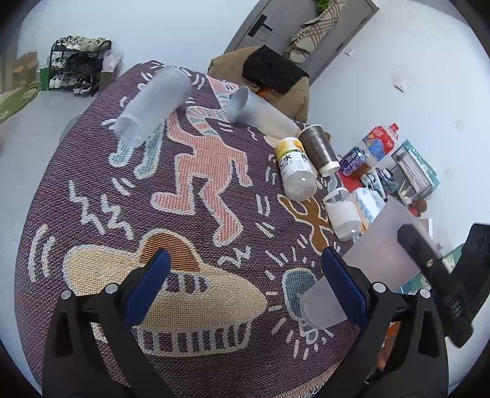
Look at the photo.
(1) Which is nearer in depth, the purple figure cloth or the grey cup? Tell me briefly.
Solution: Closer: the purple figure cloth
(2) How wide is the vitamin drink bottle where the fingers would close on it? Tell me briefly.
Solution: About 6.4 cm, judging by the image.
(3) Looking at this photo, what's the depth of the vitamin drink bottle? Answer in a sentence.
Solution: Its depth is about 33.5 cm.
